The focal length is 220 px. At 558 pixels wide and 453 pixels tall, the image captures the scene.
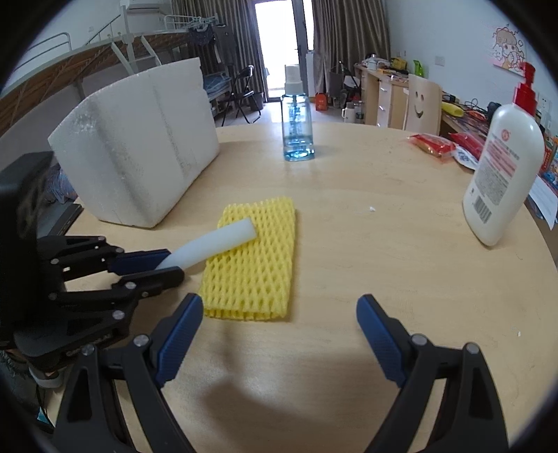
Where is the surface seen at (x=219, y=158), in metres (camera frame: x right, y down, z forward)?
(-0.091, -0.121, 0.300)

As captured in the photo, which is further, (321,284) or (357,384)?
(321,284)

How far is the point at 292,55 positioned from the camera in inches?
97.10

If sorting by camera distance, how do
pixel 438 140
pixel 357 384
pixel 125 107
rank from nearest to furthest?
pixel 357 384
pixel 125 107
pixel 438 140

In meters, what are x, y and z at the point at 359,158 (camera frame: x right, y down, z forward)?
(0.109, -0.108, 0.261)

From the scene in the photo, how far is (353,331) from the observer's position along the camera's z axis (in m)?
0.12

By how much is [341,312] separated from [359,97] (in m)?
2.85

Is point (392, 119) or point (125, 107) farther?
point (392, 119)

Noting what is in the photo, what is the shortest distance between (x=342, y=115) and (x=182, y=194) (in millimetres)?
2526

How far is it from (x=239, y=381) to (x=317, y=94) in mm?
3178

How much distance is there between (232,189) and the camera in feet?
0.79

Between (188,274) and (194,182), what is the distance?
5.72 inches

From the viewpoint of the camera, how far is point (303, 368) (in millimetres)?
113

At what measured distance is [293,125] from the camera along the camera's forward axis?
233 mm

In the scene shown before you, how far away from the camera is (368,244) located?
169 millimetres

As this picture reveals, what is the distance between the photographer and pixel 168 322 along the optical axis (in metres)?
0.08

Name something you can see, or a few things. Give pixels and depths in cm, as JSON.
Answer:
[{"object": "yellow sleeve", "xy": [258, 268], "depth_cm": 15.1}, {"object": "tube", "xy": [216, 242], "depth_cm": 16.1}]

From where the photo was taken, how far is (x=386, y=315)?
8.8cm
